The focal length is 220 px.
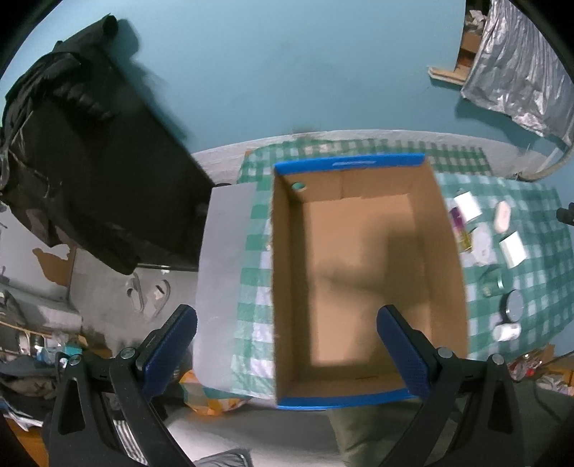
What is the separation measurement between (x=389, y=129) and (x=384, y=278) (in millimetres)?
727

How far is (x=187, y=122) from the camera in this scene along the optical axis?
0.737 meters

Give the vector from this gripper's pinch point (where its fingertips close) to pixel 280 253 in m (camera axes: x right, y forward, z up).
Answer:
(-0.007, 0.151, 0.020)

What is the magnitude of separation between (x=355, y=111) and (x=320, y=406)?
858 mm

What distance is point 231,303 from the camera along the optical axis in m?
0.350

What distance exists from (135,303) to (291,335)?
4.454 feet

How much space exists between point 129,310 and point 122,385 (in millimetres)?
1633

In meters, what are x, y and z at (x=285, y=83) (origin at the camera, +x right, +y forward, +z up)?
(-0.001, 0.595, 0.524)

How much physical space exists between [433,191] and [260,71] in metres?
0.628

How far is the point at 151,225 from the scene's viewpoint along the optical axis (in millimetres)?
696

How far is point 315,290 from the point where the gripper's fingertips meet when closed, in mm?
209

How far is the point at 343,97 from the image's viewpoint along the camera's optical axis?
0.636 metres

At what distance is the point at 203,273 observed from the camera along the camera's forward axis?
0.380 m

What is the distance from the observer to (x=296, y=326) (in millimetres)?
317

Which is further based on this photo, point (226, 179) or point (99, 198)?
point (226, 179)

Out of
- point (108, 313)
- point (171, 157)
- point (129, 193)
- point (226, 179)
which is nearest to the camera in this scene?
point (129, 193)

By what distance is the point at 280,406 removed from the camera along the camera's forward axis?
0.186 metres

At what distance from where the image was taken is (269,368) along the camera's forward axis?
0.303m

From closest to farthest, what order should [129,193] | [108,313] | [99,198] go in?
[99,198] < [129,193] < [108,313]

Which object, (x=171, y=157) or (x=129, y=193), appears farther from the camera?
(x=171, y=157)

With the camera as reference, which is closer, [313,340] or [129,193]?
[313,340]

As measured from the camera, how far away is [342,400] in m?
0.192

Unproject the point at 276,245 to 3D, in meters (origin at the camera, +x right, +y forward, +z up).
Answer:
(-0.010, 0.266, -0.005)

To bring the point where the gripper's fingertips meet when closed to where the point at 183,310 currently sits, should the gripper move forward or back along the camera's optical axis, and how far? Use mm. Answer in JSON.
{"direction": "back", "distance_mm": 35}

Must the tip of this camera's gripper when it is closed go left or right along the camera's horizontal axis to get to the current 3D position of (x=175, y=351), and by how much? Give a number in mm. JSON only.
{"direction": "left", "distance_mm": 49}

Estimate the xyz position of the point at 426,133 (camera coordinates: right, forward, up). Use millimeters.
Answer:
(599, 708, 458)

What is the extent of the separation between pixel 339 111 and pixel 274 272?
0.720 m
